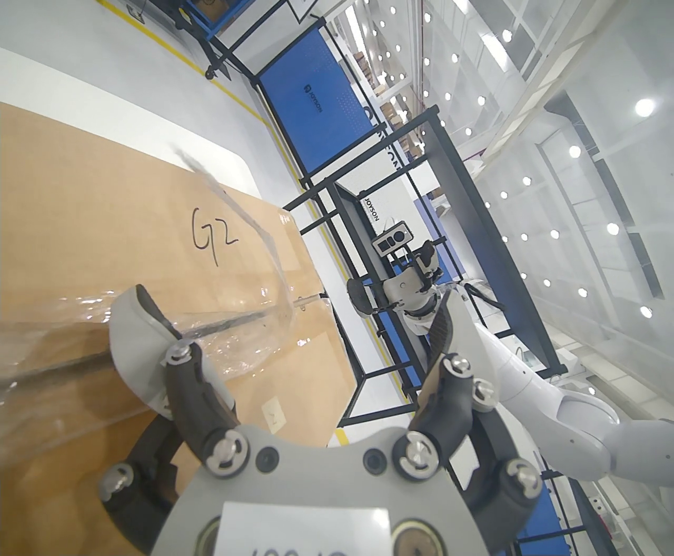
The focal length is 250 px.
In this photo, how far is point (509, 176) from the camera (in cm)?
464.8

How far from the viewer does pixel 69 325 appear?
0.09 meters

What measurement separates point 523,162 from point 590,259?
1970mm

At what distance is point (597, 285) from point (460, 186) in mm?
5221

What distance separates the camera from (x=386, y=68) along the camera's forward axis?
14.543 feet

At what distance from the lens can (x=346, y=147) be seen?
9.522 ft

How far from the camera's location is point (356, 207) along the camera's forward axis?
3.411 feet

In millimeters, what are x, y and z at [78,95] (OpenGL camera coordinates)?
(-322, 248, -298)

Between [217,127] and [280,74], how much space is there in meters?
1.82

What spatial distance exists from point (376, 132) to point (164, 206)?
3164 millimetres

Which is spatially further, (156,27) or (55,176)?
(156,27)

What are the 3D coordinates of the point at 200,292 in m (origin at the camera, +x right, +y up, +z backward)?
(-0.074, -0.006, -0.151)

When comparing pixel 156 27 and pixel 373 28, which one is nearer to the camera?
pixel 156 27

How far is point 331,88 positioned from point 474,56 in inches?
97.02

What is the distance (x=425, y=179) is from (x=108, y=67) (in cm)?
286.1

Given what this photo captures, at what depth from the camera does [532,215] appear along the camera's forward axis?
4.58 metres

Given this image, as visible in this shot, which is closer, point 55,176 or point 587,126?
point 55,176

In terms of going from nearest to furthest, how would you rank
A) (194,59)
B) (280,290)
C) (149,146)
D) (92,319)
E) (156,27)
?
1. (92,319)
2. (280,290)
3. (149,146)
4. (156,27)
5. (194,59)

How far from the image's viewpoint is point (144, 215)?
137mm

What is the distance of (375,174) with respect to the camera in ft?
9.24

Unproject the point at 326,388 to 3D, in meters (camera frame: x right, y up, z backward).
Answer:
(0.004, -0.100, -0.238)

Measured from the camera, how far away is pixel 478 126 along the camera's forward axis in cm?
426.4

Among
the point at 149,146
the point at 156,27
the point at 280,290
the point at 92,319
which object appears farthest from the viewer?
the point at 156,27
